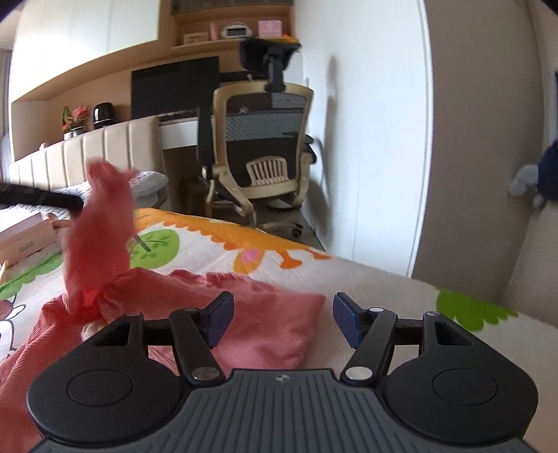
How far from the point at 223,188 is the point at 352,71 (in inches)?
27.49

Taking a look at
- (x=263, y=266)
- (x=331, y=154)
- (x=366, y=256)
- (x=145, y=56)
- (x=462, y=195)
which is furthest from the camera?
(x=145, y=56)

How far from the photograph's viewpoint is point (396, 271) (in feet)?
2.316

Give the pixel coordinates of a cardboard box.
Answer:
[24,233]

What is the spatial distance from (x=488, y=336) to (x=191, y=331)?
0.280 m

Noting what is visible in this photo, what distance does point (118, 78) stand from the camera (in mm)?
1534

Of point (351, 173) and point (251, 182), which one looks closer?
point (351, 173)

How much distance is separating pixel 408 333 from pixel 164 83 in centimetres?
212.4

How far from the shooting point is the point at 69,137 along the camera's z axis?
4.540 ft

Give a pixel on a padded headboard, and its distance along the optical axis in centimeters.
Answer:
(104, 149), 132.2 centimeters

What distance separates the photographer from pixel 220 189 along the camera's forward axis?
3.623 ft

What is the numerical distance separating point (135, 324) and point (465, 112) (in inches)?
27.39

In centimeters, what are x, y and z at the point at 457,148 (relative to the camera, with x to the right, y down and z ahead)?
(41.1, -21.1, 49.3)

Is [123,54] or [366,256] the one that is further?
[123,54]

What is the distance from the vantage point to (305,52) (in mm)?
1307

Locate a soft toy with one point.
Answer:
(537, 174)

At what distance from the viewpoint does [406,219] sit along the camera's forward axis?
0.636m

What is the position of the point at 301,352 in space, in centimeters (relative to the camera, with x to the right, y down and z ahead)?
(1.6, 9.8, 21.0)

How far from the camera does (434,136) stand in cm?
47.7

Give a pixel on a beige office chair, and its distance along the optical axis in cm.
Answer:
(264, 146), 112.6 cm

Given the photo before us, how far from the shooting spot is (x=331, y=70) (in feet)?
3.215

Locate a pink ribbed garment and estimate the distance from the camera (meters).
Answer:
[264, 313], 0.247 meters
